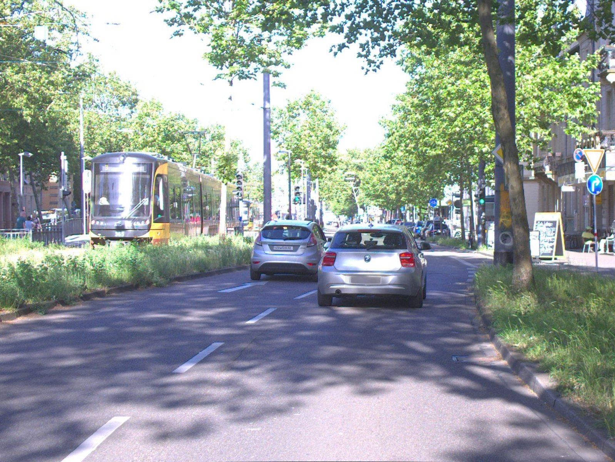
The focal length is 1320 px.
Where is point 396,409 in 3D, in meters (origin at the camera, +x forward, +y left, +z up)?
(10.43, -0.71, -1.40)

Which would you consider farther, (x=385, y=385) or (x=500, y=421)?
(x=385, y=385)

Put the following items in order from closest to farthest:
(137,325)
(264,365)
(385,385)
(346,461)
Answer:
(346,461) → (385,385) → (264,365) → (137,325)

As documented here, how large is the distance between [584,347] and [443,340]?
385 centimetres

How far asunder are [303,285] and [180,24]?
15238mm

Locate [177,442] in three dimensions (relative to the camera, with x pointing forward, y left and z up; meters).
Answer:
(9.06, 0.89, -1.44)

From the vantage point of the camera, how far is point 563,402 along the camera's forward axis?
34.4 feet

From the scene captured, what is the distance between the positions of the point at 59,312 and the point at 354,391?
895cm

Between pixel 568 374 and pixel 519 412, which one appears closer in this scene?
pixel 519 412

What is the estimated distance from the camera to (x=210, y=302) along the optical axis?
23.0 m

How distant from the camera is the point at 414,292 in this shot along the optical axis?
69.3 feet

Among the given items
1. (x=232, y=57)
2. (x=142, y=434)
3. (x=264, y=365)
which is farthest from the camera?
(x=232, y=57)

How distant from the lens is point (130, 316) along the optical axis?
778 inches

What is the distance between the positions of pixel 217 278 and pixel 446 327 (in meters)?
13.4

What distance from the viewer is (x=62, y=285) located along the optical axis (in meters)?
20.7

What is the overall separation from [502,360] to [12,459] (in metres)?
7.34

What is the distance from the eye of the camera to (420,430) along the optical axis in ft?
31.3

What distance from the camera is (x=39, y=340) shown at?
52.4 feet

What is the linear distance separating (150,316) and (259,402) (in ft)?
29.4

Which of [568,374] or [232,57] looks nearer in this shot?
[568,374]

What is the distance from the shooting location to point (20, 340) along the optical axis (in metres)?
15.9

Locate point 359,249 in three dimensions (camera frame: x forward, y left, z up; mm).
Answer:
(21196, -834, -299)

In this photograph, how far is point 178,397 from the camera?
1116 cm
